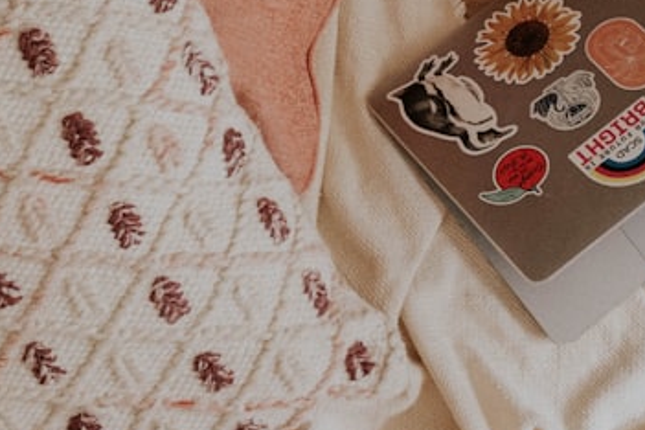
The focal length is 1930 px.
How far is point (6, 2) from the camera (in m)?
1.04
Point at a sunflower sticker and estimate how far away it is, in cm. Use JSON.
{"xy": [526, 39], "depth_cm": 128.2}
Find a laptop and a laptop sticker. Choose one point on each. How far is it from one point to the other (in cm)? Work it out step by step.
Laptop: pixel (640, 85), depth ≈ 126.0 cm
Laptop sticker: pixel (451, 107), depth ≈ 126.3 cm
Offset across the image ≈ 12.4 cm
Depth offset = 126.3 − 126.0 = 0.3 cm
Straight-line distance = √(offset across the image² + depth offset²) = √(12.4² + 0.3²) = 12.4 cm
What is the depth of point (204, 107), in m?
1.08
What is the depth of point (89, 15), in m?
1.05
